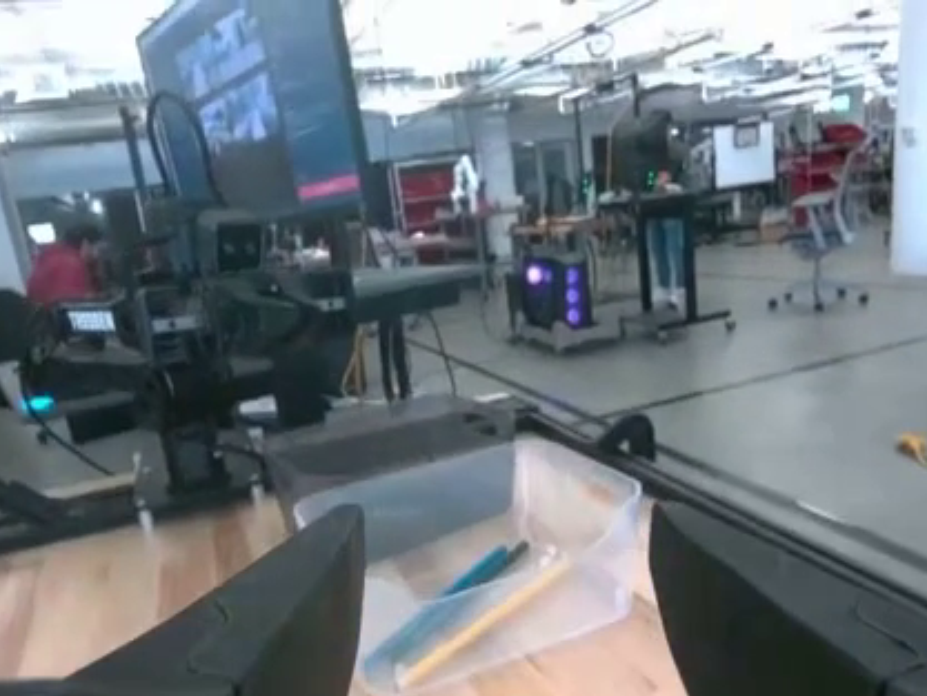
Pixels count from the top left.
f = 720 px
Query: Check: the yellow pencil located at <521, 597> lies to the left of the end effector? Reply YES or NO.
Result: NO.
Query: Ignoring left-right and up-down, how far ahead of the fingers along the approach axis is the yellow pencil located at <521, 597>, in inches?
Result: 9.8 inches.
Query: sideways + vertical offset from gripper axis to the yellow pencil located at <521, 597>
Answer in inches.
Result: 1.4 inches right and 7.5 inches down.
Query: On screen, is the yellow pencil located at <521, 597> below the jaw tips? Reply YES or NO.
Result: YES.
